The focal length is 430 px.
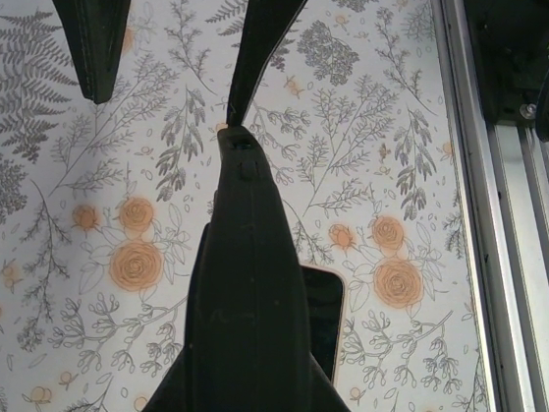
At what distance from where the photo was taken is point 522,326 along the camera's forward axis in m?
0.347

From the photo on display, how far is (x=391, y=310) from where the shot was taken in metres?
0.336

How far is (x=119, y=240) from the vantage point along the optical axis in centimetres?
31.9

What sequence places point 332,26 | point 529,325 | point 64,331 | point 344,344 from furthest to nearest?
point 332,26 → point 529,325 → point 344,344 → point 64,331

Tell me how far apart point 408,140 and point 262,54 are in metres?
0.268

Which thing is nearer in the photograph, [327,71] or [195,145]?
[195,145]

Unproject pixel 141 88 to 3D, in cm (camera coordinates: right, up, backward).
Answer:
(-11.8, 10.3, -36.5)

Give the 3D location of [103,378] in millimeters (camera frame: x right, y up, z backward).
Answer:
(-119, -119, -286)

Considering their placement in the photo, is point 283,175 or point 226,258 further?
point 283,175

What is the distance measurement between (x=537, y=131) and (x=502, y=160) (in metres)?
0.044

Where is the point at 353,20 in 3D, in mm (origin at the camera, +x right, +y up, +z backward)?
(78, 186, -429)

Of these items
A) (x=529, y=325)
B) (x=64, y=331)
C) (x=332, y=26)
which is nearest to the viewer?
(x=64, y=331)

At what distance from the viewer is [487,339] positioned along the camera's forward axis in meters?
0.341

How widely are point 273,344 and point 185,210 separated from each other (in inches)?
11.11

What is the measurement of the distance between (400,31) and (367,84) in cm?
7.6

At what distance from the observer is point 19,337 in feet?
0.933

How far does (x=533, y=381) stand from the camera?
1.099ft

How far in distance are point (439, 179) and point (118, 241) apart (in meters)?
0.275

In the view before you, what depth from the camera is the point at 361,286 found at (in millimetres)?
339

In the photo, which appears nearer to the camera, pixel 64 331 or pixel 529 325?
pixel 64 331

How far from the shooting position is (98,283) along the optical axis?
30.5cm

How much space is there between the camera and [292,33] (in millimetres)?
412

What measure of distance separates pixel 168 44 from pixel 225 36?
55mm
